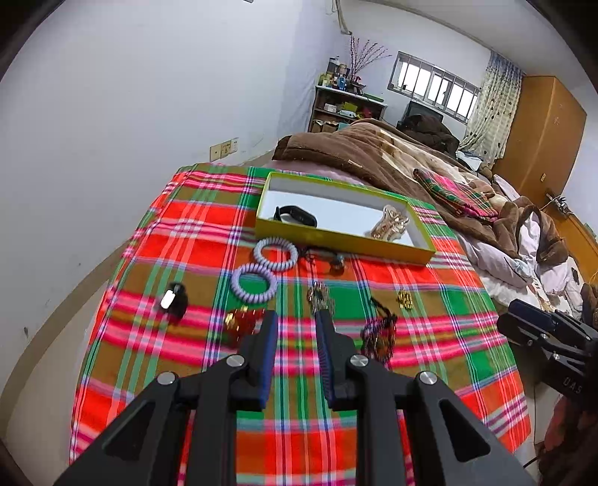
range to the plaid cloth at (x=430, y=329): 9.6 inches.
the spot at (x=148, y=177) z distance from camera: 30.6 inches.
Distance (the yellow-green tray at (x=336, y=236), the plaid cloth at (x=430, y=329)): 6.8 inches.
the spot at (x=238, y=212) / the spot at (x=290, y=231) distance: 4.0 inches.
